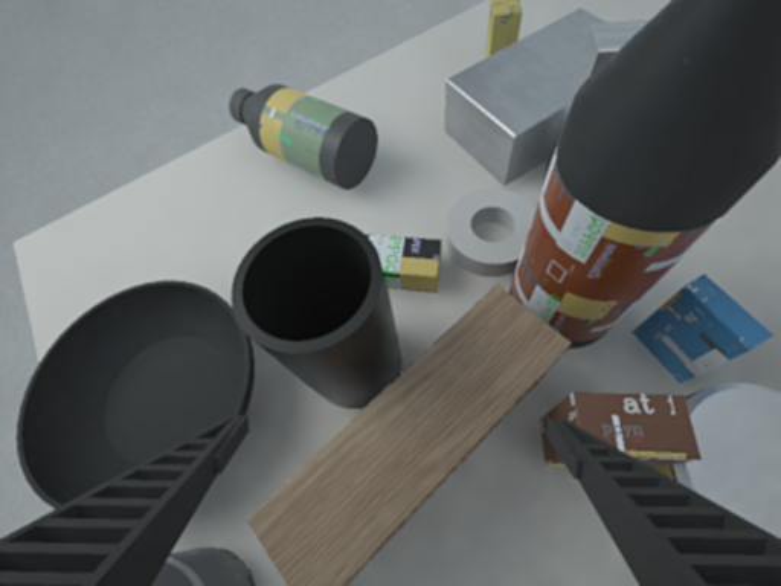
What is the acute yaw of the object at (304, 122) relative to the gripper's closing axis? Approximately 33 deg.
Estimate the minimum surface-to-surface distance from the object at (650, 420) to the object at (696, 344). Approximately 1.7 in.
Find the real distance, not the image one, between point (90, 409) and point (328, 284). Approximately 7.4 in.
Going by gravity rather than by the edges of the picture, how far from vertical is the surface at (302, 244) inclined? Approximately 0 deg.
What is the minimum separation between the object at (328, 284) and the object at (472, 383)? Approximately 0.4 in.
